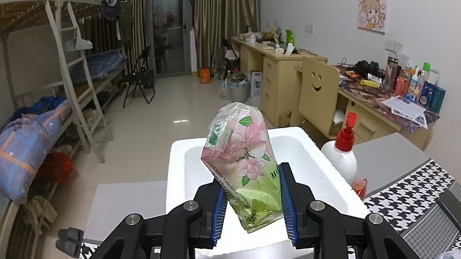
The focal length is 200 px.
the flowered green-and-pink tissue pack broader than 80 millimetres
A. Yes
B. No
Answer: B.
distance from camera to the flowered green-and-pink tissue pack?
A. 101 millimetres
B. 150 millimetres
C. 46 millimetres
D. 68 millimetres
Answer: A.
